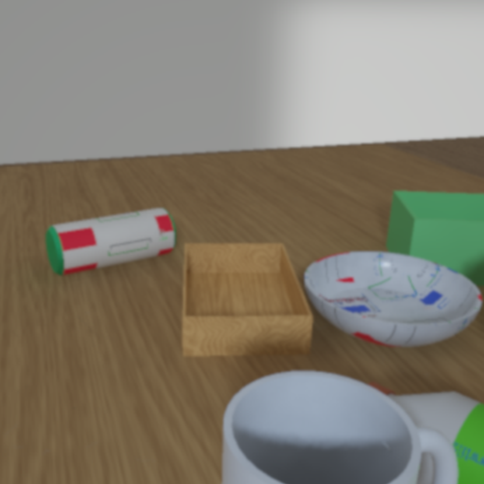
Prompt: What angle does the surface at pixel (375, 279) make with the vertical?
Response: 45°.

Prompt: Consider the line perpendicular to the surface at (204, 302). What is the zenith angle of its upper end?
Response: 0°.

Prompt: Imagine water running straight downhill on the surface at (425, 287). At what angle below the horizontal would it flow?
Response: 48°.

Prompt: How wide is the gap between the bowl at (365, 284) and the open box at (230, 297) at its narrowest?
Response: 0.2 inches.

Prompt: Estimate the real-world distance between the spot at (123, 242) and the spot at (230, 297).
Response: 5.2 inches.

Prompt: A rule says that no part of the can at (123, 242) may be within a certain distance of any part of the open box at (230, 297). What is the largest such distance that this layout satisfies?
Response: 1.5 inches.

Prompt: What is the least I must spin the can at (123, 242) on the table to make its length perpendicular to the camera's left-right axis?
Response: 56°.

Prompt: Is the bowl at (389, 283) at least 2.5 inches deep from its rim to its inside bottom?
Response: No.

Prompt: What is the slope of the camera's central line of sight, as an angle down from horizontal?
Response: 21°.

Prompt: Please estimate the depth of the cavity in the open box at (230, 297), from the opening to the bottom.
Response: 1.3 inches.

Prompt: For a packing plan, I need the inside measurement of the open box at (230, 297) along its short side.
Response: 3.9 inches.

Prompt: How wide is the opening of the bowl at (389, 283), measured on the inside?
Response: 5.6 inches.

